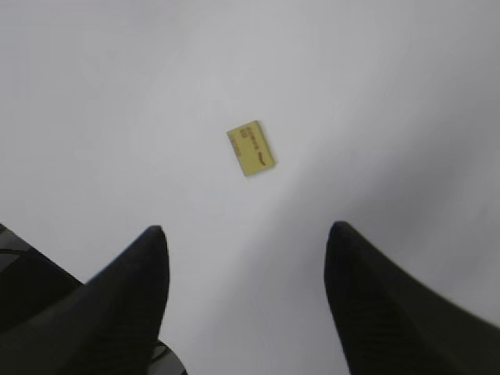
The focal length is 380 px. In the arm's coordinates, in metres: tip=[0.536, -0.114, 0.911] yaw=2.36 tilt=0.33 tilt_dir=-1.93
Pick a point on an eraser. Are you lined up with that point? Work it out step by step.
Eraser: pixel (250, 148)
Going straight down, the gripper lands at: (271, 185)
Offset right in the picture ≈ -0.013 m
Offset up in the picture ≈ 0.026 m
Picture right, in the arm's axes = (cos(yaw), sin(yaw)) = (cos(2.36), sin(2.36)) = (-0.710, 0.704)
Picture up, in the arm's axes = (-sin(yaw), cos(yaw)) = (-0.704, -0.710)
Move = offset right · picture right + offset up · picture up = -0.013 · (-0.710, 0.704) + 0.026 · (-0.704, -0.710) = (-0.009, -0.028) m
Target = tip + move = (0.536, -0.114) + (-0.009, -0.028) = (0.527, -0.142) m
Distance to move = √((-0.009)² + (-0.028)²) = 0.029 m
Lined up (within 0.02 m)? 0.029 ≥ 0.02, so no
